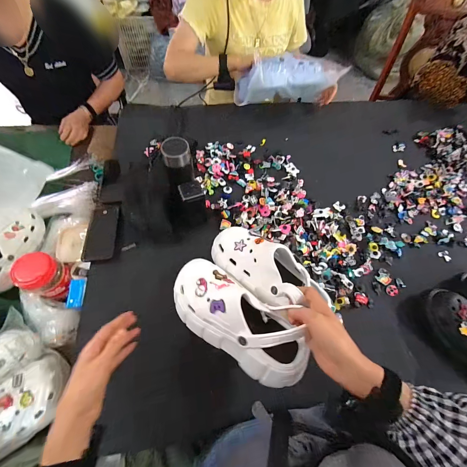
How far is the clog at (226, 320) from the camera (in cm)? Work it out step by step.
Edges: (175, 280), (305, 372)
Actual span across the view ~ 26.3 cm
Span in pixels = sqrt((305 - 175)**2 + (372 - 280)**2) = 159 px
Focal length ~ 240 px
Depth = focal length * actual span / span in pixels = 240 * 26.3 / 159 = 39.7 cm
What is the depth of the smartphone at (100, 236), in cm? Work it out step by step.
Edges: (107, 204), (96, 262)
Actual span across the view ~ 15.4 cm
Span in pixels = sqrt((107 - 96)**2 + (262 - 204)**2) = 59 px
Depth = focal length * actual span / span in pixels = 240 * 15.4 / 59 = 62.6 cm
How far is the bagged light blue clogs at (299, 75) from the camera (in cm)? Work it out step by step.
Edges: (236, 80), (343, 75)
Actual span across the view ~ 34.1 cm
Span in pixels = sqrt((343 - 236)**2 + (80 - 75)**2) = 107 px
Depth = focal length * actual span / span in pixels = 240 * 34.1 / 107 = 76.5 cm
